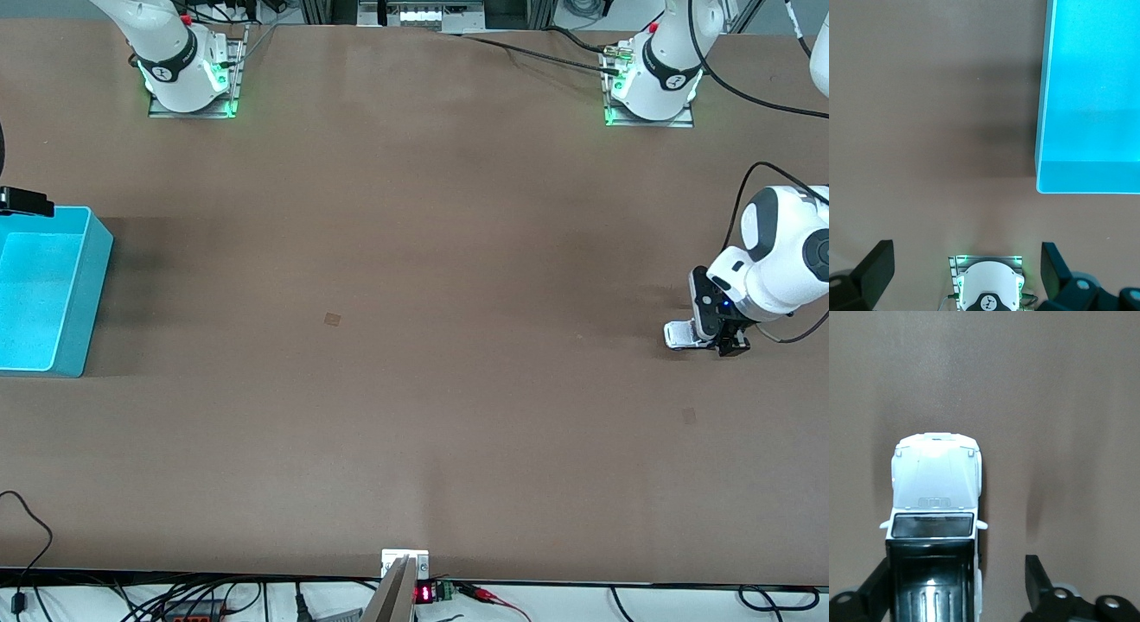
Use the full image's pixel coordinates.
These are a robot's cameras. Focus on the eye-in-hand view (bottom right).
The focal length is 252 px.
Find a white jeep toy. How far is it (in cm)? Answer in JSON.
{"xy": [937, 525], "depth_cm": 12.9}
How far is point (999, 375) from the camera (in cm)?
15.7
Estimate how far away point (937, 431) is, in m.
0.16
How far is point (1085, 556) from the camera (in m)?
0.17
